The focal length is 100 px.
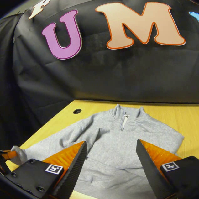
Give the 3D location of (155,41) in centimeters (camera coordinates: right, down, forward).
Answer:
(23.0, -29.1, 31.3)

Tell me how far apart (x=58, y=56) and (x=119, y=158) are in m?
0.63

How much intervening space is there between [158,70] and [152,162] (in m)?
0.44

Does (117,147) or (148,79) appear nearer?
(117,147)

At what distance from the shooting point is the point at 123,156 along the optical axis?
248mm

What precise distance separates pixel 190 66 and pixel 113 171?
0.56 meters

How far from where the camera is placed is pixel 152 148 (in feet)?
0.34

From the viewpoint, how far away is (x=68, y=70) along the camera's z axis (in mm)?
553

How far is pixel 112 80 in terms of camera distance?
51.3 centimetres

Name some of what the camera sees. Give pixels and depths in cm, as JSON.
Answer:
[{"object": "grey zip-neck sweatshirt", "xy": [113, 146], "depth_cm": 30.1}]

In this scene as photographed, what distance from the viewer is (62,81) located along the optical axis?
23.96 inches

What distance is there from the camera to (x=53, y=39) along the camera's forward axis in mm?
435

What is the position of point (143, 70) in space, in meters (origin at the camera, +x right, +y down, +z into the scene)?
(0.201, -0.154, 0.419)

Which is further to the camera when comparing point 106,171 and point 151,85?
point 151,85

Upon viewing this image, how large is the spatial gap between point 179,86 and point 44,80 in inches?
32.33

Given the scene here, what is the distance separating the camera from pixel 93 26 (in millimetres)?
362

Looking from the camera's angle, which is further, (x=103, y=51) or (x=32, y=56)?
(x=32, y=56)

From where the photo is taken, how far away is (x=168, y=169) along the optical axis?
0.05m
